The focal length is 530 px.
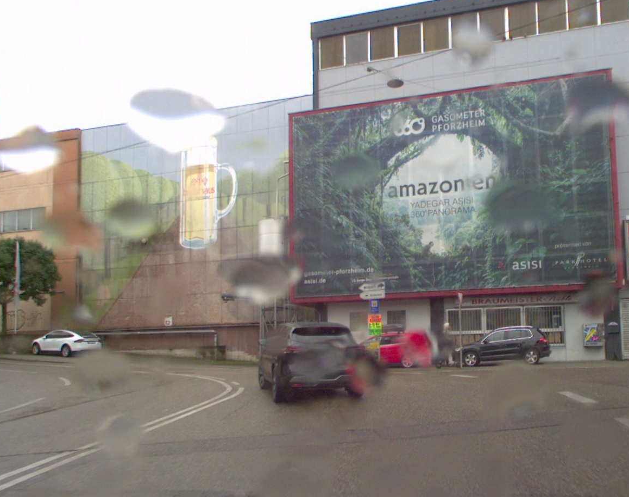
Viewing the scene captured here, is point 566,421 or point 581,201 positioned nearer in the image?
point 566,421

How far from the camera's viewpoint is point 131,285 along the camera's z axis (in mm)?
41771

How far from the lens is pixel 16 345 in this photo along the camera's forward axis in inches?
1418

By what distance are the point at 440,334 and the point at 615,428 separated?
15391 millimetres

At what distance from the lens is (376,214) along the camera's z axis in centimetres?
2664

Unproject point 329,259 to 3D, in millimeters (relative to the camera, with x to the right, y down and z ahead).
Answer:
(937, 589, 27140)

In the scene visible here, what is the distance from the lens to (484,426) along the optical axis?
273 inches

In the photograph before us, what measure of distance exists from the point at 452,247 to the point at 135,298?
26234 mm

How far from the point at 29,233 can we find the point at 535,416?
4632 cm

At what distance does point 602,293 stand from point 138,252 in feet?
105

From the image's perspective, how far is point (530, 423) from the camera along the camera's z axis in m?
7.04

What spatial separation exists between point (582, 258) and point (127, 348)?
105ft

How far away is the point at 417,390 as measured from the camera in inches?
443

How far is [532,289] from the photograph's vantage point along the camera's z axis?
2325 cm

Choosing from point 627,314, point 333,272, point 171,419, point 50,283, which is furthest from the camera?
point 50,283

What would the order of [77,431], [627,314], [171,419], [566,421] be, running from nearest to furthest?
[566,421] < [77,431] < [171,419] < [627,314]

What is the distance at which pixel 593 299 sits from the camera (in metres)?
22.9

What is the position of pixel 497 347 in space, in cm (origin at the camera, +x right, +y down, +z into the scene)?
(809, 426, 2198)

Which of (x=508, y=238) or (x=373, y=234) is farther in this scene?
(x=373, y=234)

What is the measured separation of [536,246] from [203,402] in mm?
18113

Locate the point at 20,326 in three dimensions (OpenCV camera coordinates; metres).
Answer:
(-23.00, 6.34, 44.66)

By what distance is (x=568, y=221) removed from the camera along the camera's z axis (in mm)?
23244
